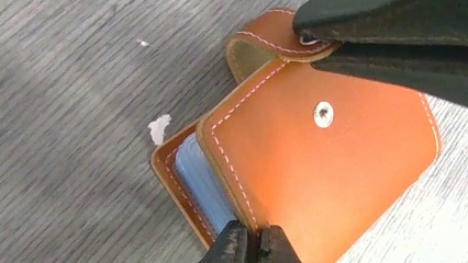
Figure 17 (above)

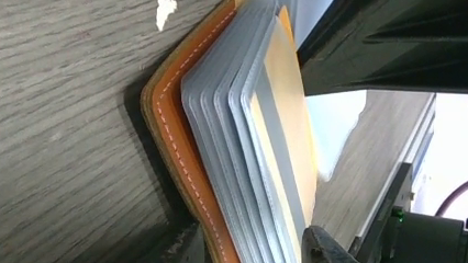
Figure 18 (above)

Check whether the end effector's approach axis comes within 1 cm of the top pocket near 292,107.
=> no
